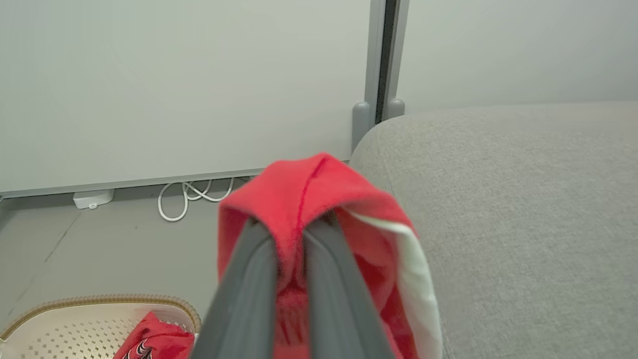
### For this image, is the camera closer to the cream basket at [58, 336] or not, when compared with the seat at [577, 220]?
Options: No | Yes
No

### What's the z-distance of point [152, 179] from the camera?
Options: 815 mm | 408 mm | 3243 mm | 1625 mm
815 mm

### Could you figure out which of point [236, 43] and point [458, 263] is farther away?
Options: point [458, 263] | point [236, 43]
point [236, 43]

### What distance separates point [131, 255] from the camera?
Options: 435 mm | 261 mm | 1210 mm | 726 mm
726 mm

